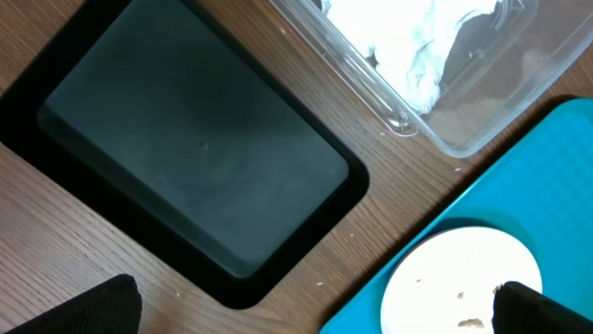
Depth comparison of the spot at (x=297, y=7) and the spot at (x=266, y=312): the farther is the spot at (x=266, y=312).
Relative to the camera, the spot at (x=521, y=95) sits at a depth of 34 cm.
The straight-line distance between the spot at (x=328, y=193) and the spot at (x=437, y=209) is 12 cm.
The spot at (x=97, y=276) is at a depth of 37 cm.
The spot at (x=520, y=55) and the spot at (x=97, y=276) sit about 47 cm from each other.
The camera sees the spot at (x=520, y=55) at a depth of 36 cm.
